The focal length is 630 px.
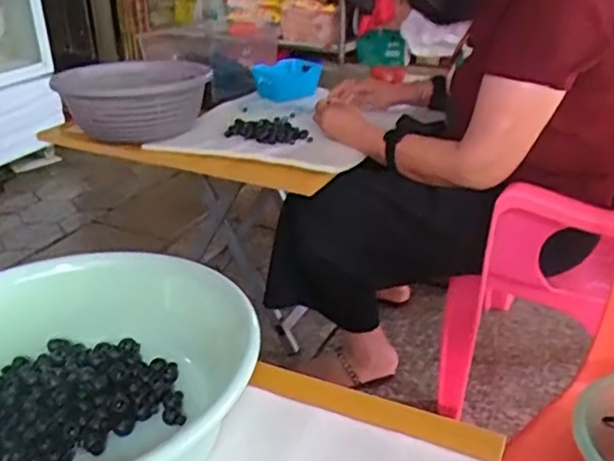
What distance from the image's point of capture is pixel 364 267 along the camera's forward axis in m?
1.146

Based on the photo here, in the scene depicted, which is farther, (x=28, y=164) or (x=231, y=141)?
(x=28, y=164)

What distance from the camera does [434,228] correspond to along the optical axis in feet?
3.637

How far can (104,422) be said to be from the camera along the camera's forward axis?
513 mm

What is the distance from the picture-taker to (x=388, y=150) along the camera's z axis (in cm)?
115.1

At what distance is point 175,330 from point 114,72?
2.971 ft

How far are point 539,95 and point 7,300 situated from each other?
0.812 metres

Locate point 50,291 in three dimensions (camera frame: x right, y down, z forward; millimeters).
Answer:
(-236, 56, 584)

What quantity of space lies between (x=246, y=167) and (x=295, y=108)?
0.438 metres

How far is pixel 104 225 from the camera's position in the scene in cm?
216.1

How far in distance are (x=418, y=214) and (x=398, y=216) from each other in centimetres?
3.6

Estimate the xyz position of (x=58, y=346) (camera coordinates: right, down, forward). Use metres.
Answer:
(-0.236, 0.110, 0.601)

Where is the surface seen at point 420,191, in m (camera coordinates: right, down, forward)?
(0.196, -0.067, 1.093)

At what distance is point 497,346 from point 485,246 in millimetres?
508

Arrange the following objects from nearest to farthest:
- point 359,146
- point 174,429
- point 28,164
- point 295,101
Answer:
point 174,429 < point 359,146 < point 295,101 < point 28,164

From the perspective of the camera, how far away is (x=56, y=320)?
59.7 cm

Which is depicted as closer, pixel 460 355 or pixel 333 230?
pixel 333 230

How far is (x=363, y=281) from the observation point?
1181 mm

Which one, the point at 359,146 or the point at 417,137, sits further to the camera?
the point at 359,146

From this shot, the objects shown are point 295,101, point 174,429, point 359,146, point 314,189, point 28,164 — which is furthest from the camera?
point 28,164

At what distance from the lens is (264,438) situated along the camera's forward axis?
50.3 cm

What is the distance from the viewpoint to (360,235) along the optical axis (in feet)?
3.654

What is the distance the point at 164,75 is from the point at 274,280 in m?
0.512
